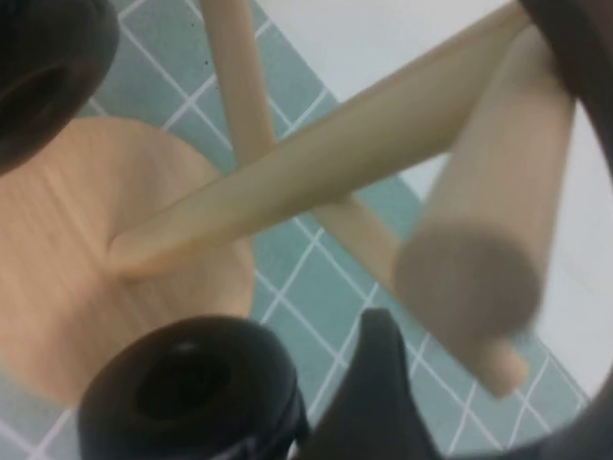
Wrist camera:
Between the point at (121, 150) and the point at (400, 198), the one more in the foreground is the point at (121, 150).
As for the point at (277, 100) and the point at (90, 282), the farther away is the point at (277, 100).
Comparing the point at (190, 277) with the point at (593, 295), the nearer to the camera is the point at (190, 277).
